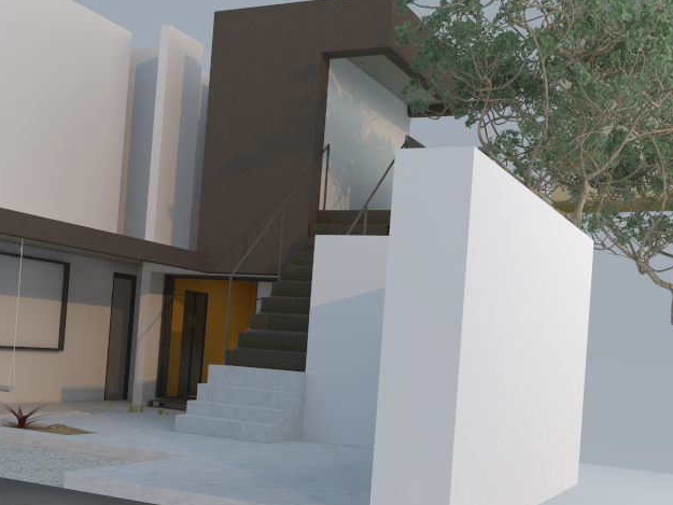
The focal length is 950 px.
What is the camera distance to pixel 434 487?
547cm

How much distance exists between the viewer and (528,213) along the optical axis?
22.7ft

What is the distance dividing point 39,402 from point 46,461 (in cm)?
569

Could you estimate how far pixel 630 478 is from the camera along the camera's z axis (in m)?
15.7

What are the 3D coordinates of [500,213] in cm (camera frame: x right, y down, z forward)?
(104, -24, 621)

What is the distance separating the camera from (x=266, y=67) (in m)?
13.5

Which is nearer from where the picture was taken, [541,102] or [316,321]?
[316,321]

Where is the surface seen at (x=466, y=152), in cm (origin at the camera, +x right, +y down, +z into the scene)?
(75, -58, 565)

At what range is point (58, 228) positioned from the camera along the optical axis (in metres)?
10.7

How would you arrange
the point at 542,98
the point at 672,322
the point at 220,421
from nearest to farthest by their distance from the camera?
the point at 220,421, the point at 542,98, the point at 672,322

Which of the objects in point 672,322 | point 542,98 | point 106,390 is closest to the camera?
point 542,98

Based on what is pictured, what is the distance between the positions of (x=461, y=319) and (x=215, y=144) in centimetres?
871

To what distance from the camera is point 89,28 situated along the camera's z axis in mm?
14159

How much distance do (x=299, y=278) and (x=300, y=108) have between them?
8.34 feet

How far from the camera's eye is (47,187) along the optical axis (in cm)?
1333

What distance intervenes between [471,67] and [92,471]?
678cm

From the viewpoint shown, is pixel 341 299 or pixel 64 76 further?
pixel 64 76

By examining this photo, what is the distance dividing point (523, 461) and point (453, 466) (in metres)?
1.80

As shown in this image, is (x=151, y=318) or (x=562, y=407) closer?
(x=562, y=407)

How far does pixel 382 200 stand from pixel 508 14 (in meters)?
5.12

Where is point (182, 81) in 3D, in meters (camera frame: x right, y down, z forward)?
(-2.41, -2.67, 14.97)

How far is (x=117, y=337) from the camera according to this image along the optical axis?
14923 millimetres

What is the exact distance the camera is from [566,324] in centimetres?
839
